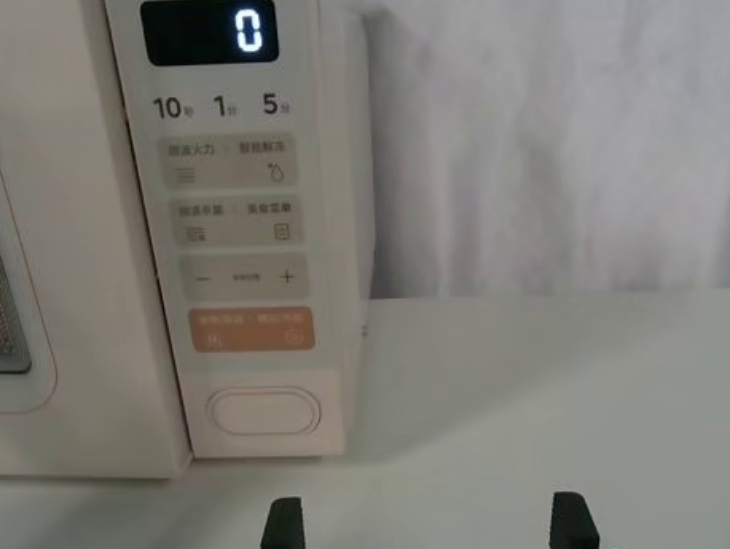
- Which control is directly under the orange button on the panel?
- The wide, rounded cream button
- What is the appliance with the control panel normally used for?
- It is normally used for heating or defrosting food.
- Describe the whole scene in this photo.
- A pale microwave with a lit display and a column of buttons stands at the left on a light, smooth surface. A whitish, cloth-like backdrop hangs behind it, and the surface to its right is mostly bare. Two dark gripper tips poke in at the bottom edge.
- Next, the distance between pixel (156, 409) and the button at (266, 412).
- 5.5 cm
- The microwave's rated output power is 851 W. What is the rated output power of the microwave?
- 851 W
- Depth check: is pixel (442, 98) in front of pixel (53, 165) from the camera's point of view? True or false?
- false
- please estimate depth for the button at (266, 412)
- 31.4 cm
